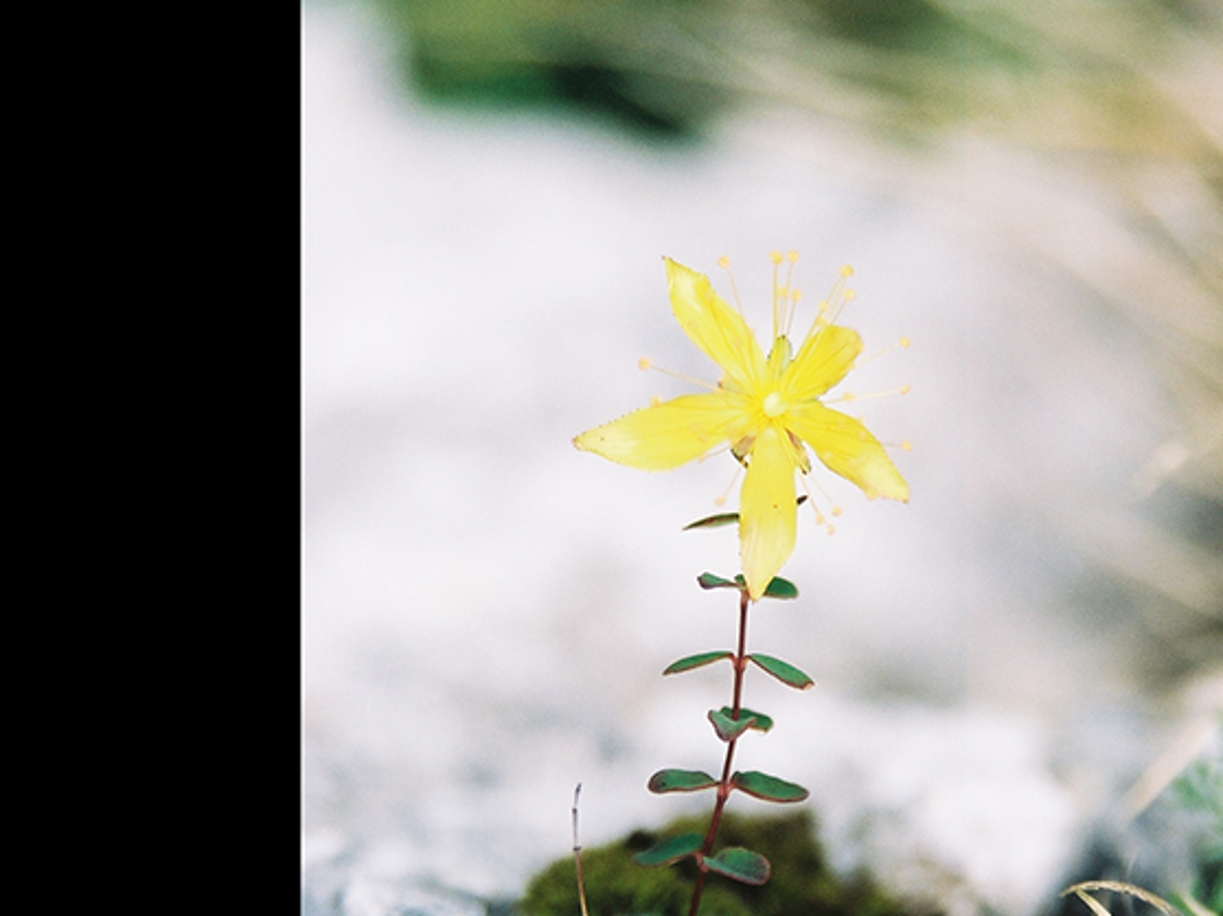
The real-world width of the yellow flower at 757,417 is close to 2.6 cm.
